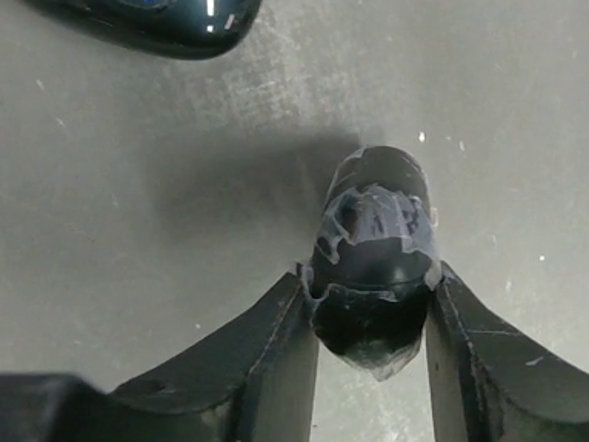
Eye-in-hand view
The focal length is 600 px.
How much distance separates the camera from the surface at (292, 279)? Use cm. 13.2
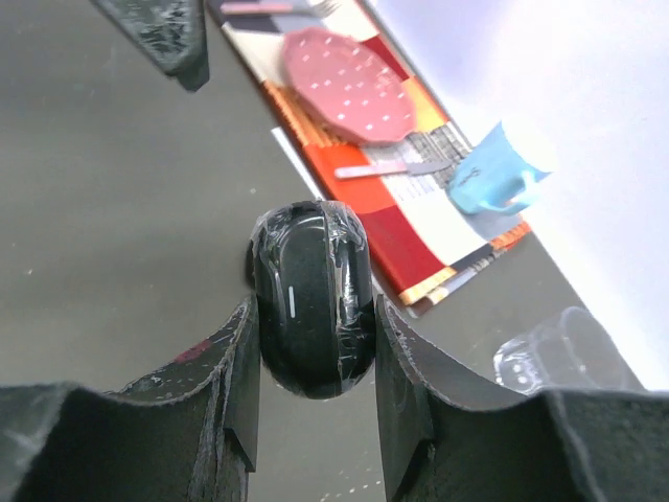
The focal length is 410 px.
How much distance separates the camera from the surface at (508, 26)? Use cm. 60.5
